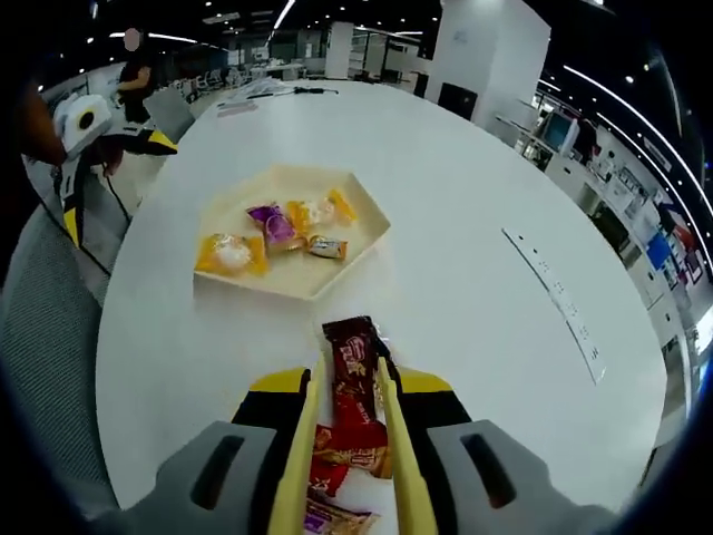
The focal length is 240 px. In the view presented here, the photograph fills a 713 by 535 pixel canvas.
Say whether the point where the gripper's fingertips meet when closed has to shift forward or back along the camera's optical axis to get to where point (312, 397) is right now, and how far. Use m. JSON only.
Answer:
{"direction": "back", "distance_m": 0.048}

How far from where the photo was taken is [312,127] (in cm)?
49.9

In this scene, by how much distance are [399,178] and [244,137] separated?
1.212ft

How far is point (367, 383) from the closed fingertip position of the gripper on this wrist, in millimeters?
27

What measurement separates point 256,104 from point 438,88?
2.765 metres

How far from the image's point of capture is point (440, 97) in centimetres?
201.5

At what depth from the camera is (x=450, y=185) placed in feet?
1.252

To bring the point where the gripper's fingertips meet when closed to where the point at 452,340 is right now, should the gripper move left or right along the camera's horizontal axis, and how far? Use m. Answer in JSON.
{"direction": "right", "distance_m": 0.081}

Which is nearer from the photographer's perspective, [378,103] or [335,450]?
[335,450]

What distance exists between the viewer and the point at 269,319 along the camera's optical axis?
0.191 metres

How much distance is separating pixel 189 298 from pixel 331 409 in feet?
0.551

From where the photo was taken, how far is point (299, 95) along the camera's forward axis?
0.802m

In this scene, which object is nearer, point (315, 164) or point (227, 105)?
point (315, 164)

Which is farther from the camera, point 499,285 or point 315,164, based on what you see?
point 315,164

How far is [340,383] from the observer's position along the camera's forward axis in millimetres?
144

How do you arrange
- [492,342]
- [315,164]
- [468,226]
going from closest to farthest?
1. [492,342]
2. [468,226]
3. [315,164]

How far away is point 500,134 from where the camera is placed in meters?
2.140

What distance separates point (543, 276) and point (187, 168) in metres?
0.645

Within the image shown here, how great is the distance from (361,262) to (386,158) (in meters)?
0.271

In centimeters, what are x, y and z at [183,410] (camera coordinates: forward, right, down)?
(12.6, -13.7, 11.5)

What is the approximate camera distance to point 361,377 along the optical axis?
14.6 cm

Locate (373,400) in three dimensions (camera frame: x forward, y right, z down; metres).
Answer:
(0.137, 0.014, 0.087)

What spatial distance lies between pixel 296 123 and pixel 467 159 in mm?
447

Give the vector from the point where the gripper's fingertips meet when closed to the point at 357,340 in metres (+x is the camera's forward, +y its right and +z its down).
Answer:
(0.036, -0.009, -0.004)

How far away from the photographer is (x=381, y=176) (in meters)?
0.364

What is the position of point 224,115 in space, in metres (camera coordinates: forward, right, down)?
(0.590, -0.441, -0.524)

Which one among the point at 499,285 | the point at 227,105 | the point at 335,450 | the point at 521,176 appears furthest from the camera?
the point at 227,105
